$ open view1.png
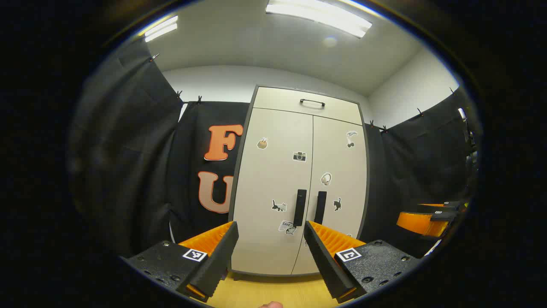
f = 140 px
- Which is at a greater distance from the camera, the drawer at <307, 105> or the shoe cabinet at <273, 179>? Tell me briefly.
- the drawer
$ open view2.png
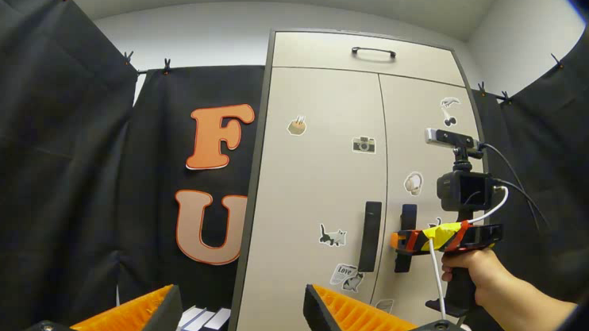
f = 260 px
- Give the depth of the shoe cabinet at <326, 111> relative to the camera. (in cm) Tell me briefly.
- 53.4 cm.
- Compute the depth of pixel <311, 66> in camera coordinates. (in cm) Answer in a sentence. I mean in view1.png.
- Pixel <311, 66> sits about 162.8 cm away.
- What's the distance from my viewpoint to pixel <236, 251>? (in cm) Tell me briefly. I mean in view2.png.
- 86.1 cm or so.
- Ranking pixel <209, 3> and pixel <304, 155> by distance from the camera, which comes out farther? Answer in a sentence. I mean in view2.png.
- It's pixel <209, 3>.
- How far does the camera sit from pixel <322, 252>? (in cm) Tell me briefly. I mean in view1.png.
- Maybe 7.7 cm.
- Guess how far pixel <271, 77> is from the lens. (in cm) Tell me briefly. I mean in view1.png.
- 174.1 cm from the camera.
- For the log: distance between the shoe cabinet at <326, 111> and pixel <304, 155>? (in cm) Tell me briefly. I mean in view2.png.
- Close to 12.1 cm.
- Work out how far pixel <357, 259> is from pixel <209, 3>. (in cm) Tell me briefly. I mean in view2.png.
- Just about 248.3 cm.
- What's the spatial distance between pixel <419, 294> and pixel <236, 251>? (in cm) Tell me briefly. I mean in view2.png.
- 65.1 cm
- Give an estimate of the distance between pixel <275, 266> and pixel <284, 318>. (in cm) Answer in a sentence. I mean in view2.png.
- It's about 13.2 cm.
